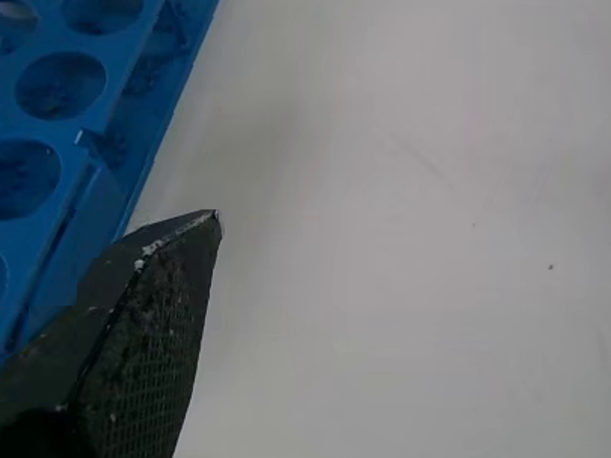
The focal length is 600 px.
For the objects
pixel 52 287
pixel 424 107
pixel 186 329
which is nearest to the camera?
pixel 186 329

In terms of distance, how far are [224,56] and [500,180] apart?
0.126 m

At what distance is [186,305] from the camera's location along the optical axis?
8.8cm

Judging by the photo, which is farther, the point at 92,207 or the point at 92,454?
the point at 92,207

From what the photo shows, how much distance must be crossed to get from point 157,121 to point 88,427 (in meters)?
0.187

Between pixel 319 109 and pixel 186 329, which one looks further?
pixel 319 109

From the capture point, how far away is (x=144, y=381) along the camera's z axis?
73 millimetres

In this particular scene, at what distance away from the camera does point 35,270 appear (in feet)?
0.552

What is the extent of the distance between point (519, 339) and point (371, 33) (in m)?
0.143

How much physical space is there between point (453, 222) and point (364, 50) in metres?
0.088

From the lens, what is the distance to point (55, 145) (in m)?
0.182

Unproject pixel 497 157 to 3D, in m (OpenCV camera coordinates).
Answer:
(0.076, -0.028, 0.227)

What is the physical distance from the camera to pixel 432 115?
9.28 inches

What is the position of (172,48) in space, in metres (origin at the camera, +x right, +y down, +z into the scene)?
(-0.055, -0.075, 0.248)

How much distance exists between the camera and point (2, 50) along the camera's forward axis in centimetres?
22.4

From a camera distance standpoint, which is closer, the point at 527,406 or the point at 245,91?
the point at 527,406

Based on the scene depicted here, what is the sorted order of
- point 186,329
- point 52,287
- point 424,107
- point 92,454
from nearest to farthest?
1. point 92,454
2. point 186,329
3. point 52,287
4. point 424,107

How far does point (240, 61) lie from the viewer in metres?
0.250

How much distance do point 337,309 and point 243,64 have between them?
4.47 inches

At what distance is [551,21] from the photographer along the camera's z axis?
254 millimetres

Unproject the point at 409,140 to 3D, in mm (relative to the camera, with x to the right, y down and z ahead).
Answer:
(41, -35, 231)

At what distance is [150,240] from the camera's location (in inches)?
3.26

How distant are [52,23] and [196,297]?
0.495ft
